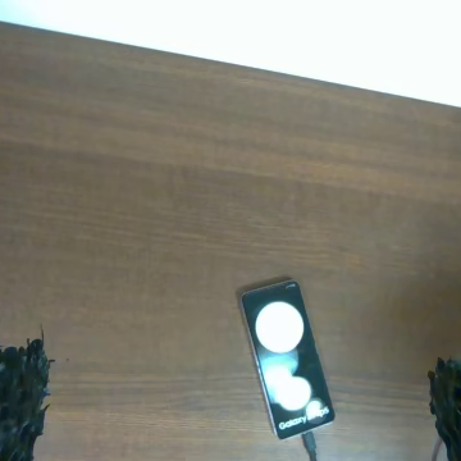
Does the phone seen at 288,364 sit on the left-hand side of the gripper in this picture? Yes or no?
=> no
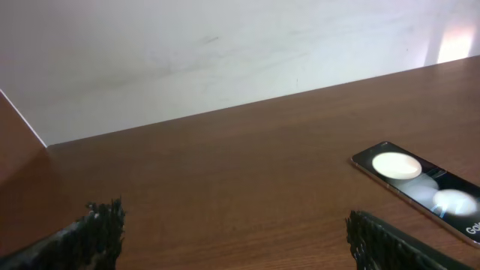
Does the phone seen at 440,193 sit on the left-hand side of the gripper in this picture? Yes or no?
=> no
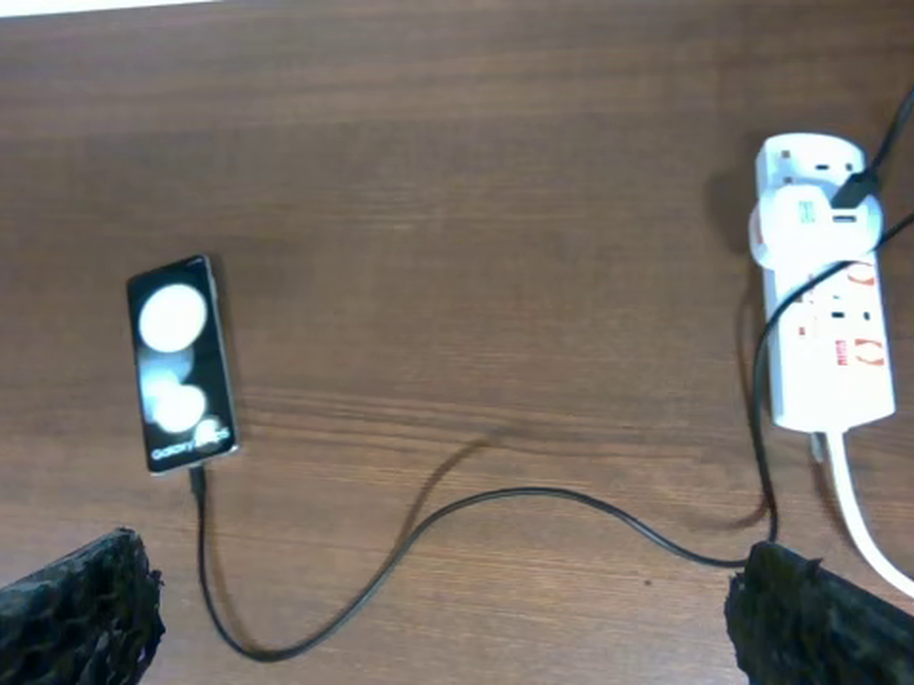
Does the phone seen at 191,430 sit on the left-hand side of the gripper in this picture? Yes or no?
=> yes
